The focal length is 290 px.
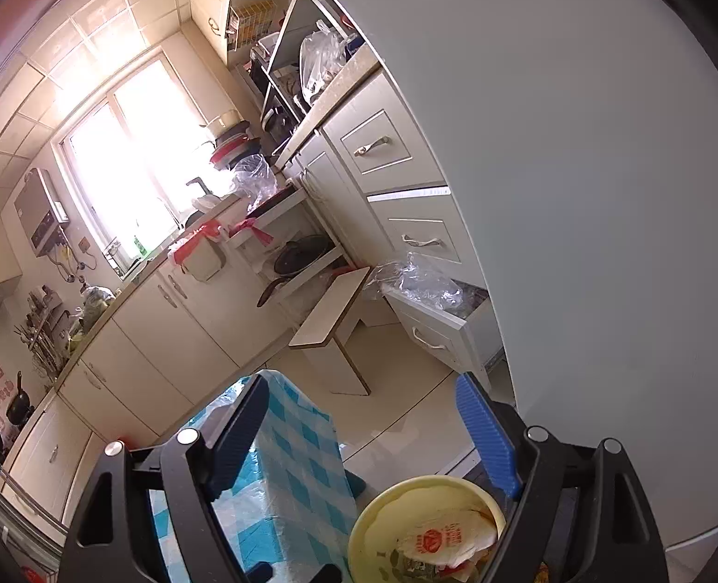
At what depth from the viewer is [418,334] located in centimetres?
72.5

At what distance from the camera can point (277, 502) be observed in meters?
0.237

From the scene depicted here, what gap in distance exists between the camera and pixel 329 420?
0.683 metres

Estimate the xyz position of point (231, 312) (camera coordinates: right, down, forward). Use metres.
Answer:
(-0.611, 0.097, 1.270)

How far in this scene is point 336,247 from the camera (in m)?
1.158

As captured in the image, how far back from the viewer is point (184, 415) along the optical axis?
49.90 inches

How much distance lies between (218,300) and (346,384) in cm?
75.0

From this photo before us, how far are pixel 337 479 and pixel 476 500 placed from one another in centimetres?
30.3

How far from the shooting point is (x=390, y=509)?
34.1 cm

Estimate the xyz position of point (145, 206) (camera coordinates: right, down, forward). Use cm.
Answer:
(-138.3, -57.4, 141.8)

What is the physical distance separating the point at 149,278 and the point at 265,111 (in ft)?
3.433

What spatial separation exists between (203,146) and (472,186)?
6.102ft

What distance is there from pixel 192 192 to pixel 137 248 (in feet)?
1.753

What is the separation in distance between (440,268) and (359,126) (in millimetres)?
348

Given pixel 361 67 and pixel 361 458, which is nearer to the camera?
pixel 361 67

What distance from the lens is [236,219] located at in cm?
115.9

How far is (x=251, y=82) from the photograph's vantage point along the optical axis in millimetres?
1337

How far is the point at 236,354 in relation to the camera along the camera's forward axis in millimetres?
1326

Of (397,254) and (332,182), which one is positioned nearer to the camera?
(397,254)

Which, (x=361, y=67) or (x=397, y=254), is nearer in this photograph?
(x=361, y=67)

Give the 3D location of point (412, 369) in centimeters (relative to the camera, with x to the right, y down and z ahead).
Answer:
(17.0, 24.8, 87.9)

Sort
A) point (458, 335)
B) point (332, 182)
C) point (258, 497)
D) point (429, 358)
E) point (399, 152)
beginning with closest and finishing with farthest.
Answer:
point (258, 497) < point (399, 152) < point (458, 335) < point (332, 182) < point (429, 358)

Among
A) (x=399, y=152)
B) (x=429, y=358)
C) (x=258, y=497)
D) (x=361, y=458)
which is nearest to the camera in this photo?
(x=258, y=497)
